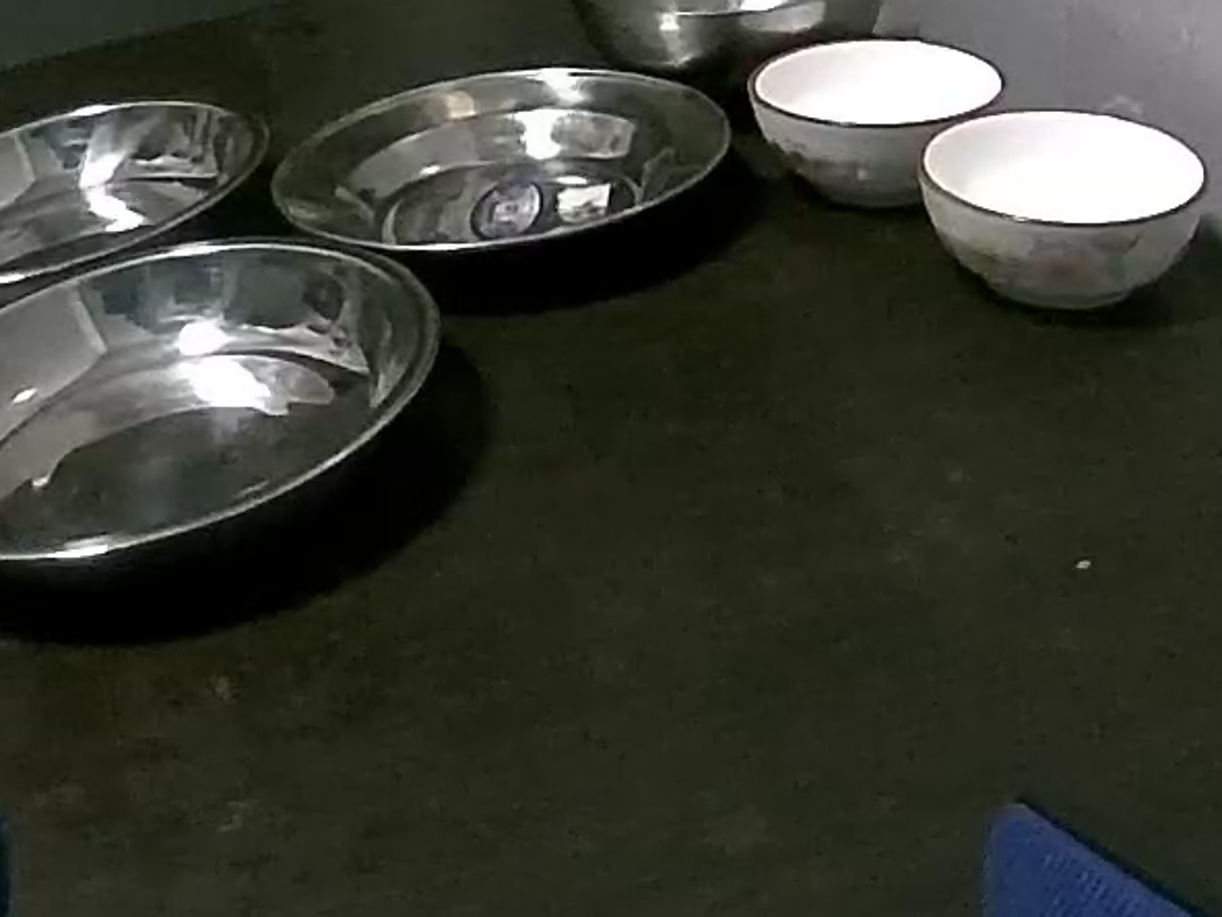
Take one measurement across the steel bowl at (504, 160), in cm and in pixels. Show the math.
True span ≈ 16.2 cm
Opposite edges: (273, 201), (727, 125)
Span in the image = √((727 - 273)² + (201 - 125)²) = 460 px
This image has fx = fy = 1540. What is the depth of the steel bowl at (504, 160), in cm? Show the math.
Distance = focal length · true span / span in the image = 1540 · 16.2 / 460 = 54.2 cm
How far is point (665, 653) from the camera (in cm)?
33.7
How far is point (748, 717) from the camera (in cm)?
31.6
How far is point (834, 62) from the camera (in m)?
0.55
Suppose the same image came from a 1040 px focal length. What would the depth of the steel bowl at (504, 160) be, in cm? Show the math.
Distance = focal length · true span / span in the image = 1040 · 16.2 / 460 = 36.6 cm
